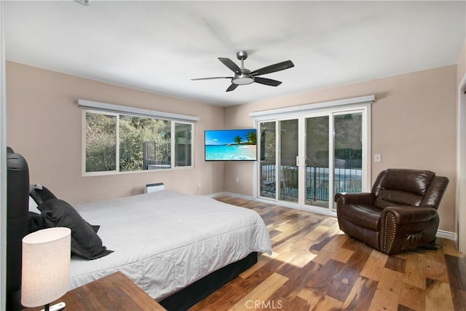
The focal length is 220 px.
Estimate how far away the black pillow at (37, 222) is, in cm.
128.1
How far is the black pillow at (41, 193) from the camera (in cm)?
188.7
